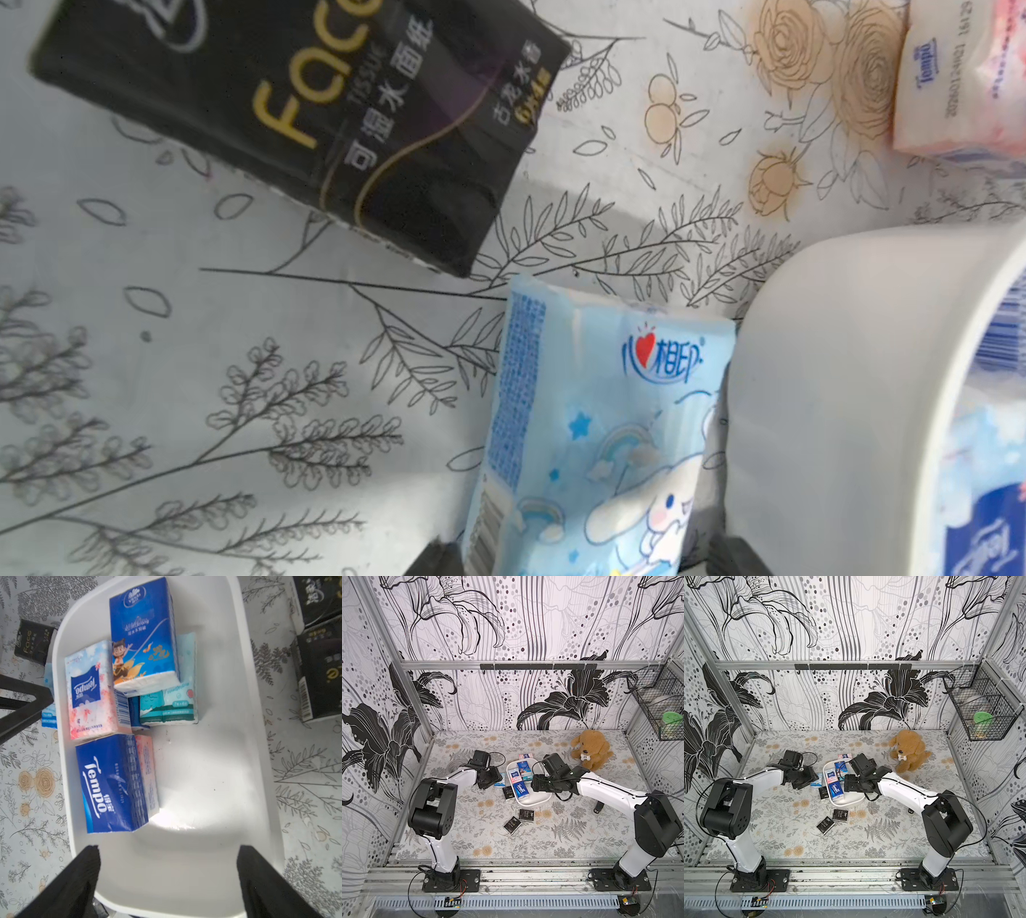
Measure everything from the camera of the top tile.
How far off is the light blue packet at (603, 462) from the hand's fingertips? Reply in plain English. The Euclidean distance from the gripper fingertips to the light blue packet at (603, 462) is 0.018 m.
